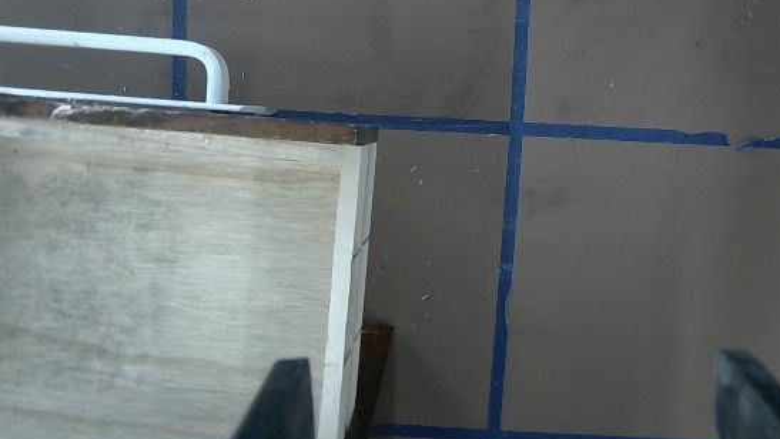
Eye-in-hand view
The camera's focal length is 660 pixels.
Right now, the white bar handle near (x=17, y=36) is 30.6 cm from the gripper tips.
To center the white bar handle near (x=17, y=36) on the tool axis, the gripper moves 23.4 cm to the left and 8.7 cm up.
